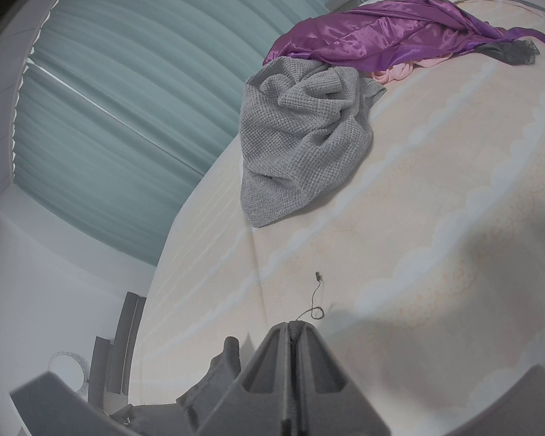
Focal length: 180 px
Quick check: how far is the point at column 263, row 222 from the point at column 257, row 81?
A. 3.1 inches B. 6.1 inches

B. 6.1 inches

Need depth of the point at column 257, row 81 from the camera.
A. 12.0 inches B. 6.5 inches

B. 6.5 inches

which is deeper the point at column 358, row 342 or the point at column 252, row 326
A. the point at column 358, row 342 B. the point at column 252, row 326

B. the point at column 252, row 326

